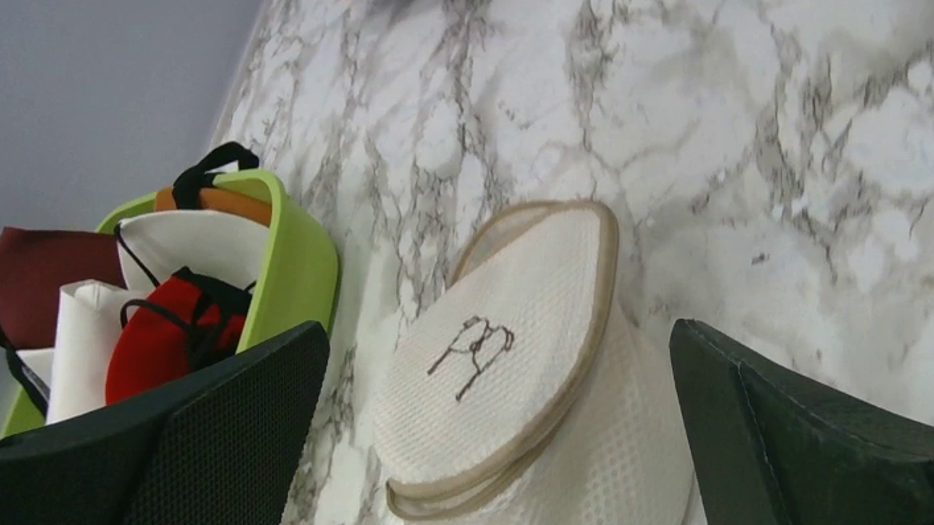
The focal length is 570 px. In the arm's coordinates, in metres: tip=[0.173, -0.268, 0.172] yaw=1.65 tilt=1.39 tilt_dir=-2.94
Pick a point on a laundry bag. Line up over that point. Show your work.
Laundry bag: at (534, 452)
Where the gripper would land: (694, 432)
Offset right in the image ≈ -0.029 m
Offset up in the image ≈ -0.020 m
Image right, in the arm's axes = (cos(yaw), sin(yaw)) = (cos(1.65), sin(1.65)) = (-0.079, 0.997)
Image up, in the arm's axes = (-sin(yaw), cos(yaw)) = (-0.997, -0.079)
Move = offset right × image right + offset up × image up = -0.029 × (-0.079, 0.997) + (-0.020) × (-0.997, -0.079) = (0.022, -0.027) m
Goal = tip + move = (0.173, -0.268) + (0.022, -0.027) = (0.195, -0.295) m
Length of the move = √(0.022² + (-0.027)²) = 0.035 m
Already lined up (within 0.02 m)? 0.035 ≥ 0.02, so no
